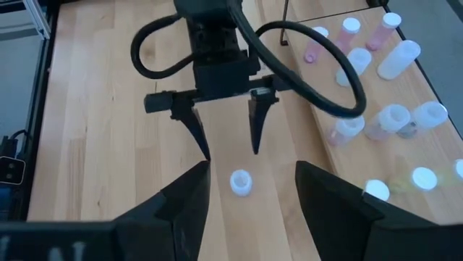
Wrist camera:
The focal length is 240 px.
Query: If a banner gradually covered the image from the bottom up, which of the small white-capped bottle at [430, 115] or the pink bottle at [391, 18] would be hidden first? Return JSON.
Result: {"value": "the small white-capped bottle"}
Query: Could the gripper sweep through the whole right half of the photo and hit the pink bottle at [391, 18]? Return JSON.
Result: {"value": "yes"}
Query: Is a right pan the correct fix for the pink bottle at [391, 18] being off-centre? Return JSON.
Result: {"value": "yes"}
